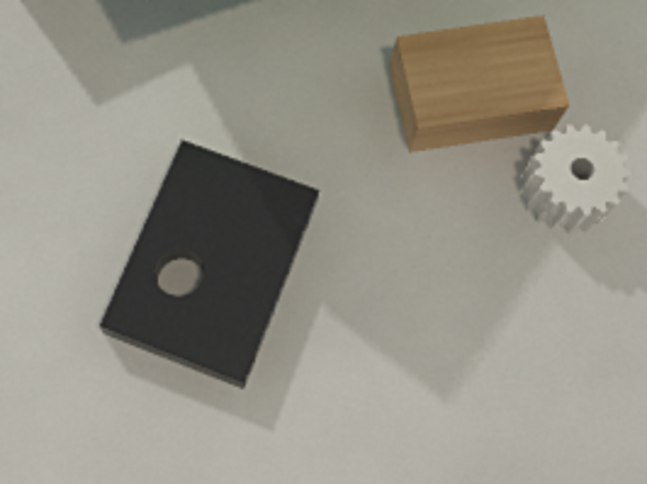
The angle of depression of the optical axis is 73 deg.
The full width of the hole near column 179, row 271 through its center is 1.4 centimetres.
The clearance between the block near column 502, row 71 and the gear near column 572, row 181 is 0.6 centimetres.
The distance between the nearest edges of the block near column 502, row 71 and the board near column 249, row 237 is 3.3 centimetres.
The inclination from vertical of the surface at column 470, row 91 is 90 deg.
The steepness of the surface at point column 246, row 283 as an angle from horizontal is 0 deg.
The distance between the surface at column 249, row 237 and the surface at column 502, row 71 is 9.1 centimetres.
